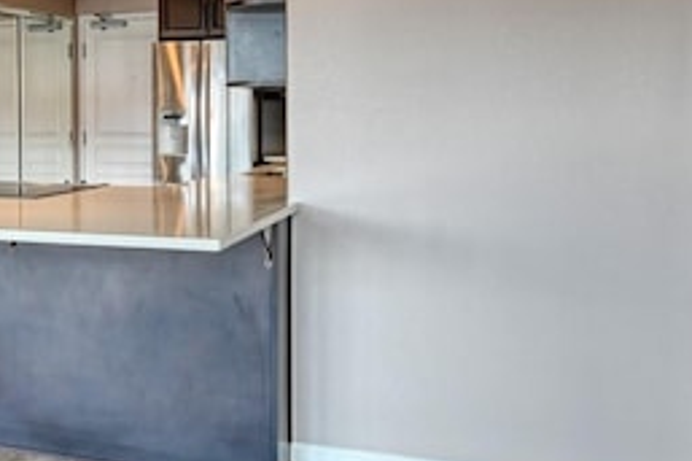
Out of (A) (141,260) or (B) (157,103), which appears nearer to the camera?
(A) (141,260)

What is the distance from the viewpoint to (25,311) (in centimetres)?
292

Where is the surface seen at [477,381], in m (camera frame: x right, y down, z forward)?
(0.38, 0.45, 2.85)

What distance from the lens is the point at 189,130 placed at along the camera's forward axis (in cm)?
605

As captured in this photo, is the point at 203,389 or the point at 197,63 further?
the point at 197,63

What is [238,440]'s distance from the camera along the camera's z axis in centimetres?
282

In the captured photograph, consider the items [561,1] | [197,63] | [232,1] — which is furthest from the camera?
[197,63]

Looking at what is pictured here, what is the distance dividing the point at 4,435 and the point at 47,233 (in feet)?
3.80

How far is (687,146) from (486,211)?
58 cm

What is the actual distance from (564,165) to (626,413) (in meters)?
0.74

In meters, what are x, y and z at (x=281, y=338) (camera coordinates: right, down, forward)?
(-0.22, 0.34, 2.86)

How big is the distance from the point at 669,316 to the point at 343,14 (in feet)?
4.25

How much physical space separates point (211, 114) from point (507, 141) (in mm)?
3569

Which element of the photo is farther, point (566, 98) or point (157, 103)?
point (157, 103)

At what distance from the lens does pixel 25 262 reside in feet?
9.48

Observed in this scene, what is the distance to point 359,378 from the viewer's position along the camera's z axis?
9.59 ft

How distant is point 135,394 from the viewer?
2867 mm

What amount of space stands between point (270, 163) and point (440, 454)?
2712 millimetres

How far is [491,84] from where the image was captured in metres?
2.72

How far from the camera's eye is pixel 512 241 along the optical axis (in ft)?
9.09

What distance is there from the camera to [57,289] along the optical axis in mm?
2885

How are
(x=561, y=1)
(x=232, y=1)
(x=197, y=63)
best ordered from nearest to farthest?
(x=561, y=1)
(x=232, y=1)
(x=197, y=63)

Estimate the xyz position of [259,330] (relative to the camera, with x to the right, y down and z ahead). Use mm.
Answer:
(-280, 305, 2756)
